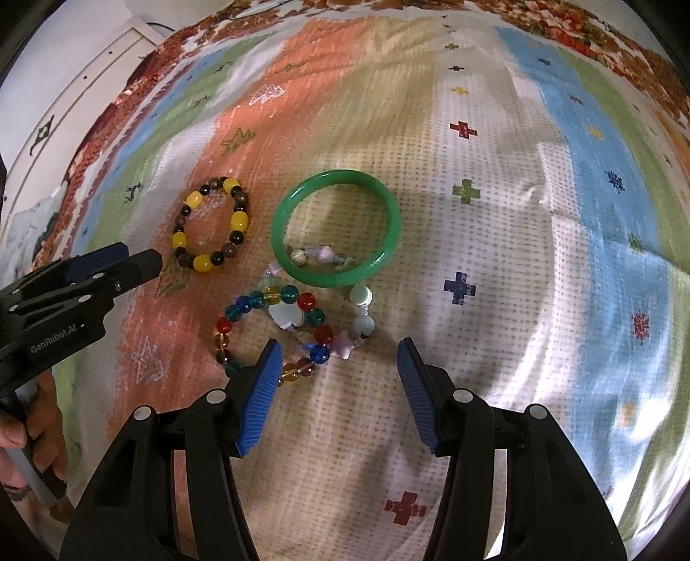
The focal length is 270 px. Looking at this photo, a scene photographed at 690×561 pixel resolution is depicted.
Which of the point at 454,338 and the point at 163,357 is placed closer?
the point at 454,338

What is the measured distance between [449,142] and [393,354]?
0.449 ft

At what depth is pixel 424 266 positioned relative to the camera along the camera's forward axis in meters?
0.129

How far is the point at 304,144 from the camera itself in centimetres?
17.7

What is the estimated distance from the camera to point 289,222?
0.513 ft

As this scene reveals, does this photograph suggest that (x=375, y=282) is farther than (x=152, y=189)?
No

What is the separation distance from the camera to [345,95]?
0.632ft

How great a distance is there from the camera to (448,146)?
0.146 m

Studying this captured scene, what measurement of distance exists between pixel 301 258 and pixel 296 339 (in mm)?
44

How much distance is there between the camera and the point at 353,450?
0.361 feet

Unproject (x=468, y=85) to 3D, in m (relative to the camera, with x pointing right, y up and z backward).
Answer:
(0.110, 0.174, -0.166)

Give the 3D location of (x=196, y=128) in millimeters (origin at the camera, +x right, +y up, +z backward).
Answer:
(-166, 172, -226)

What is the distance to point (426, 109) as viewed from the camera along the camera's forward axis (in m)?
0.163

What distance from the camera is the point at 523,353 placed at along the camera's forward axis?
0.104m

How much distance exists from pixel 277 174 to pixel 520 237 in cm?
16.2

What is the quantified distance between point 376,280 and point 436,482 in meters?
0.108

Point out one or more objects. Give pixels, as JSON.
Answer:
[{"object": "multicoloured glass bead bracelet", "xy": [271, 332]}, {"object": "green bangle", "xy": [336, 229]}, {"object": "pale stone bracelet", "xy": [359, 319]}]
